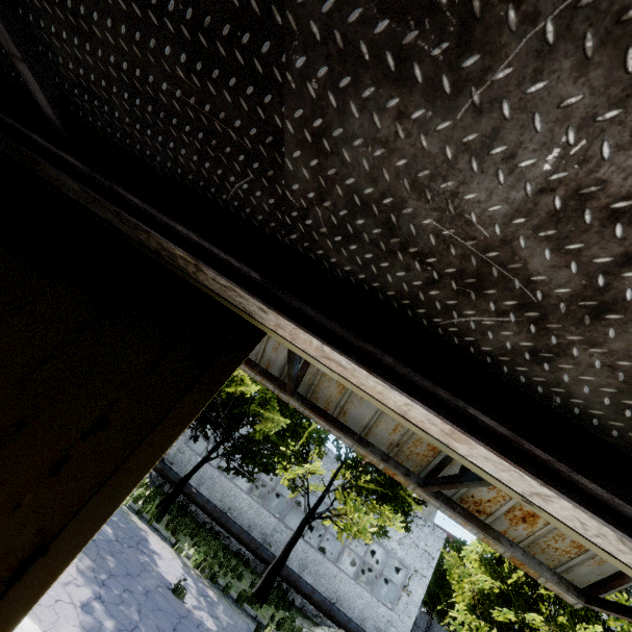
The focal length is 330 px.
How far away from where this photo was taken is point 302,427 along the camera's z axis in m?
16.6

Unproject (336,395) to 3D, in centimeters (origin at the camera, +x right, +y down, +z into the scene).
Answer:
(20, 75, 315)

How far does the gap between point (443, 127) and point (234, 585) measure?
1836cm

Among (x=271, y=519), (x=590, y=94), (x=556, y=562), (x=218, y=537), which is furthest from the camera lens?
(x=271, y=519)

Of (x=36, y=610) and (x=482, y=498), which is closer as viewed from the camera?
(x=482, y=498)

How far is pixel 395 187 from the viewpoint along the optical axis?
933 mm

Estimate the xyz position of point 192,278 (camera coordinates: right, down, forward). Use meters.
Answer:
(-0.78, -0.23, 2.08)

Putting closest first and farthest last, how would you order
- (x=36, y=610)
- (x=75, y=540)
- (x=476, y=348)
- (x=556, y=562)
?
1. (x=476, y=348)
2. (x=75, y=540)
3. (x=556, y=562)
4. (x=36, y=610)

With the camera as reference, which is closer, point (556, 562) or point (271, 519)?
point (556, 562)

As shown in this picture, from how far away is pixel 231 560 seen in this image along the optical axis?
1745 centimetres

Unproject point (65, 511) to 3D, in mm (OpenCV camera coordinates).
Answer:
(-1134, 884, 1500)

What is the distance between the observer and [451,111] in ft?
2.36

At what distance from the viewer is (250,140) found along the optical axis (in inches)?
44.0

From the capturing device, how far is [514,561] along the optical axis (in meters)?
2.94

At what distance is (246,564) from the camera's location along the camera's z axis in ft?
59.8

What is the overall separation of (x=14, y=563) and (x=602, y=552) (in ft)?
8.59

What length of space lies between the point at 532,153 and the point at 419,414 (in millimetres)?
1268

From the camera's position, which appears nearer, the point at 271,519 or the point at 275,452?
the point at 275,452

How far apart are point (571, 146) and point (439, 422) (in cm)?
125

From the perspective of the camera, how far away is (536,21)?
1.81ft

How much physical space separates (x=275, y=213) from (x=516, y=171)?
854 millimetres

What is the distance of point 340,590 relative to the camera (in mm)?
19221

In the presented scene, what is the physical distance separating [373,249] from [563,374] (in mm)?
735
